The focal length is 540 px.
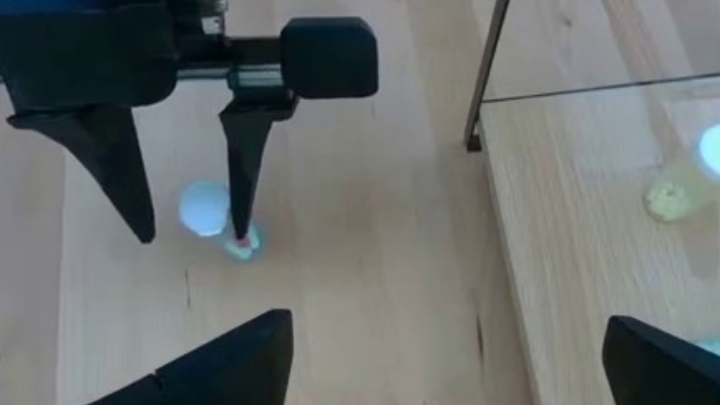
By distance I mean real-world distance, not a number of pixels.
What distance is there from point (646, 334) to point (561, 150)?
222 millimetres

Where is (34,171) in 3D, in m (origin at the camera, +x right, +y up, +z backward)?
(-0.205, 0.019, -0.356)

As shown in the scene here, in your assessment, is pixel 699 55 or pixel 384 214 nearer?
pixel 384 214

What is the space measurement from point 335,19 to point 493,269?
16.9 cm

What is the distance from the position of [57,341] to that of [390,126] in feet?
0.776

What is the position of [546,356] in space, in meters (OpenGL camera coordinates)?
(0.092, -0.075, -0.253)

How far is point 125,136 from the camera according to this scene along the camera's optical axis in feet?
0.878

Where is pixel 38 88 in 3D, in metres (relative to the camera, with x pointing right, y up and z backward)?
(-0.104, 0.037, -0.186)

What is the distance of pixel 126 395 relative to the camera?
0.228ft

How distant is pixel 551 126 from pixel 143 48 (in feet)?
0.704

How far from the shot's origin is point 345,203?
1.109 feet

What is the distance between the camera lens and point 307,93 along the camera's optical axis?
229mm

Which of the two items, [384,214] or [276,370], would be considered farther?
[384,214]

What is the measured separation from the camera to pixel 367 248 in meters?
0.326

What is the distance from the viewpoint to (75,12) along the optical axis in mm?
167

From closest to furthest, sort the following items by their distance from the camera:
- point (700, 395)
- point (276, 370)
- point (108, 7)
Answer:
1. point (700, 395)
2. point (276, 370)
3. point (108, 7)

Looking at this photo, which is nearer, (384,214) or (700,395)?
(700,395)

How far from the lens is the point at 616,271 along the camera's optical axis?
0.267 meters

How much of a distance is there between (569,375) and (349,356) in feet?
0.396

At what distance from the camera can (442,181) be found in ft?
1.116

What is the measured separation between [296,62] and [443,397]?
0.630 feet

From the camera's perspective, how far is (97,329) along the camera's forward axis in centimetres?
31.6

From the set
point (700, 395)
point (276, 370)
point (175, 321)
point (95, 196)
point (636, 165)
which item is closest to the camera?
point (700, 395)
